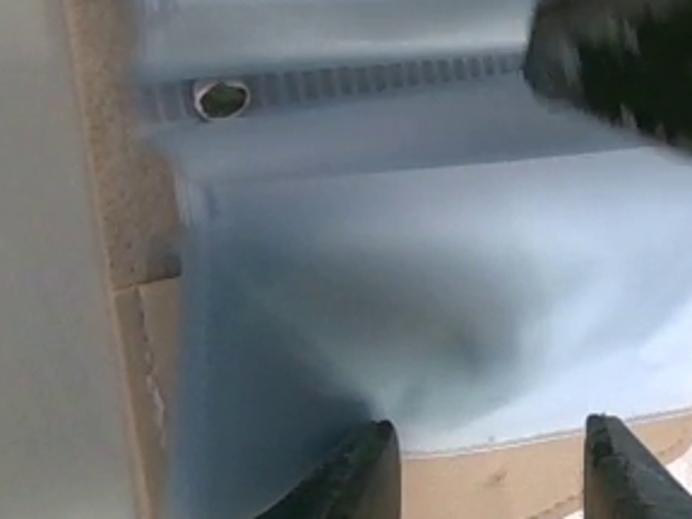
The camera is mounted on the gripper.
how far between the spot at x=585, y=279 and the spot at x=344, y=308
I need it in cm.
approx. 4 centimetres
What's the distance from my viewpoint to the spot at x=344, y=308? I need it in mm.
approx. 132 millimetres
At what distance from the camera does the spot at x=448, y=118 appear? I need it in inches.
approx. 5 inches
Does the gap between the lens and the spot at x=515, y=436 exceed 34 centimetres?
no
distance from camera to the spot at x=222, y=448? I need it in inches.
approx. 5 inches
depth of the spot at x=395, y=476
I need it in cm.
approx. 14 centimetres
